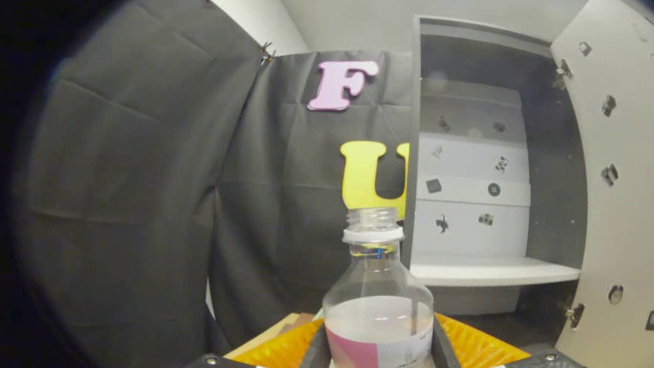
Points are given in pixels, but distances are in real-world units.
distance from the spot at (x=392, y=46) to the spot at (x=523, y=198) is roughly 247cm
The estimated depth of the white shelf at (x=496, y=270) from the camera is 35cm.
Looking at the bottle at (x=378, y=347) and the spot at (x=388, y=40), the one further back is the spot at (x=388, y=40).
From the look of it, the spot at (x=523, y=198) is 51cm from the camera.
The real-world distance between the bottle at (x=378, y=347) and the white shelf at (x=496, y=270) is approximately 41cm.
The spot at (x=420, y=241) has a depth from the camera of 59cm.
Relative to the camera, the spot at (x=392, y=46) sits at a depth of 220cm.
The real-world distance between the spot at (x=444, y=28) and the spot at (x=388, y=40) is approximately 219cm.
